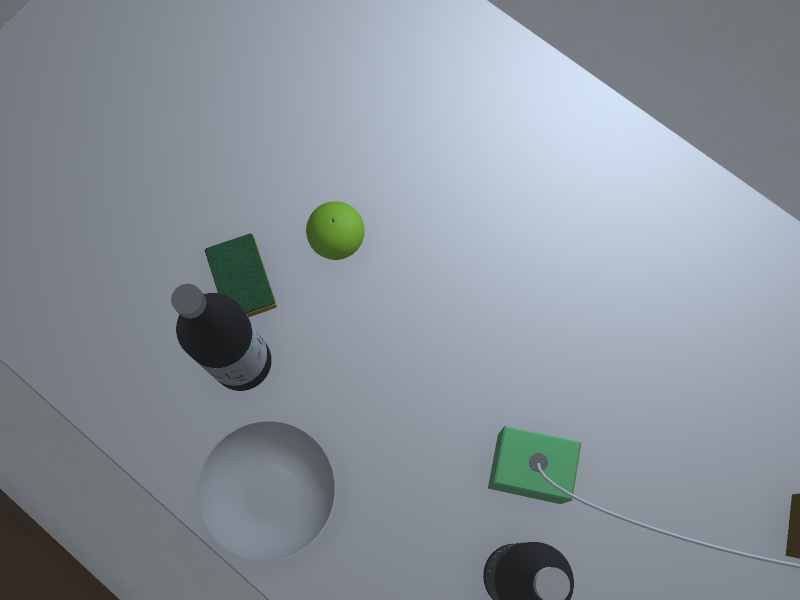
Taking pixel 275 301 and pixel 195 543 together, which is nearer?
pixel 275 301

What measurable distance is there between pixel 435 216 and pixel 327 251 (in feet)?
0.52

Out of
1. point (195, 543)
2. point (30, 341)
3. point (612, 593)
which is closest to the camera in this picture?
point (612, 593)

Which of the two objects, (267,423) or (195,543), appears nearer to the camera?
(267,423)

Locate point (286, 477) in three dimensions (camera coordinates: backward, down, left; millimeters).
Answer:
(-1135, 216, 138)

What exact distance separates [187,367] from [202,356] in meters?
0.20

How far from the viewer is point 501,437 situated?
1.08 meters

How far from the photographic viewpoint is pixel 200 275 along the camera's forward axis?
1208mm

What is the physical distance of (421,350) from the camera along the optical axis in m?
1.18

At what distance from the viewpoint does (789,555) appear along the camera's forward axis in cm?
109.7

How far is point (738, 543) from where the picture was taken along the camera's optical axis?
111.4cm

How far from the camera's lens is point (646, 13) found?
217.0 centimetres

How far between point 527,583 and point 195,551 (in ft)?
3.77

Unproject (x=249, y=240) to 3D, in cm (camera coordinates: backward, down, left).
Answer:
(-119.3, -7.6, 19.3)

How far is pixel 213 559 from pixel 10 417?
522 millimetres

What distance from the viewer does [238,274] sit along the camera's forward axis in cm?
118.1

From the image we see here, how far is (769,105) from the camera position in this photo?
82.90 inches
